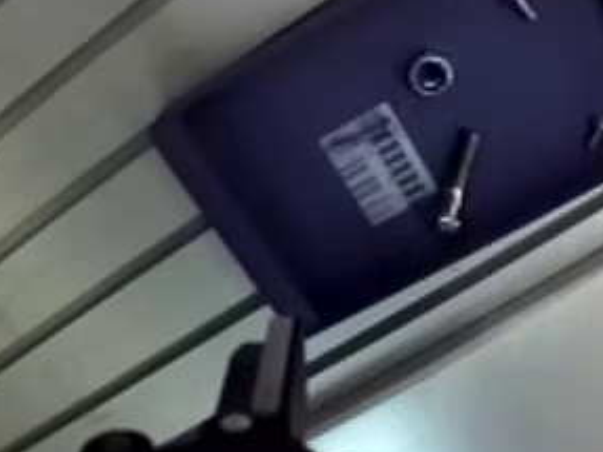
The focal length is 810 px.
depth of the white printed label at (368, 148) 36.9 cm.
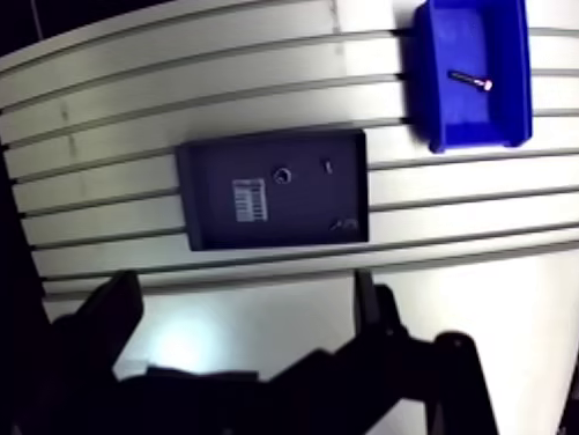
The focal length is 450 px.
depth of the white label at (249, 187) 50.4 cm.
